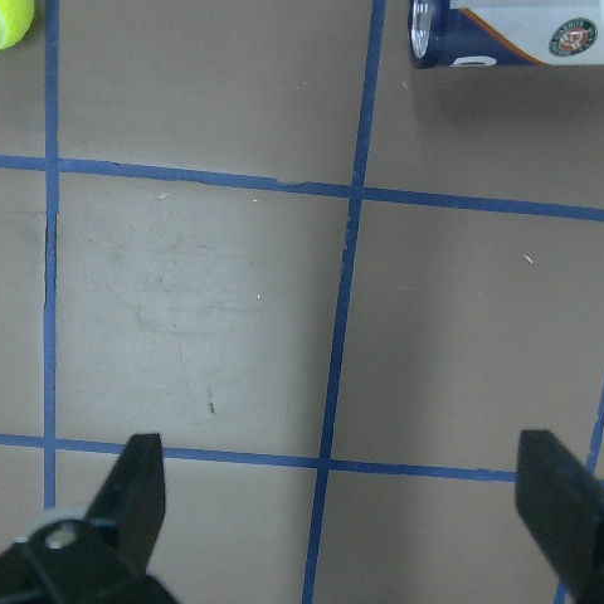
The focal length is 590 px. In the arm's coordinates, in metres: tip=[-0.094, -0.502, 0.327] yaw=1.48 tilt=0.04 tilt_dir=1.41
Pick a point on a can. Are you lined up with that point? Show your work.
Can: at (453, 32)
Spot straight below the gripper: (303, 263)
Offset right in the image ≈ 0.098 m
Offset up in the image ≈ 0.160 m
Image right, in the arm's axes = (cos(yaw), sin(yaw)) = (cos(1.48), sin(1.48)) = (0.091, 0.996)
Image up, in the arm's axes = (-sin(yaw), cos(yaw)) = (-0.996, 0.091)
Move = offset right · image right + offset up · image up = 0.098 · (0.091, 0.996) + 0.160 · (-0.996, 0.091) = (-0.150, 0.112) m
New position = tip + move = (-0.094, -0.502) + (-0.150, 0.112) = (-0.244, -0.390) m
Distance to move = √((-0.150)² + 0.112²) = 0.187 m
Lined up (within 0.02 m)? 0.187 ≥ 0.02, so no
